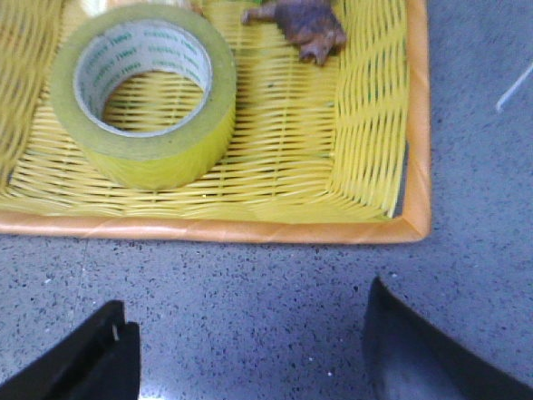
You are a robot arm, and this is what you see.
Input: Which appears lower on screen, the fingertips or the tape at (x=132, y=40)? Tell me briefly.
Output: In the image, the fingertips appear lower than the tape at (x=132, y=40).
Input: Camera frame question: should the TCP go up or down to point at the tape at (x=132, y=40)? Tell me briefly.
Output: Up from the camera's view.
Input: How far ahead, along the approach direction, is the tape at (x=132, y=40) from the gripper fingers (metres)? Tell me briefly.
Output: About 0.211 m along the axis.
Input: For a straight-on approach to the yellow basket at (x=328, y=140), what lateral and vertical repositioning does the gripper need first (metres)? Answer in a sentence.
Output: Move 0.057 m to the right and 0.006 m up to align with the yellow basket.
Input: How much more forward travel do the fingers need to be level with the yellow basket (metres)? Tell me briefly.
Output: Close to 0.209 m.
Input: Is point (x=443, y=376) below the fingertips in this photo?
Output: Yes.
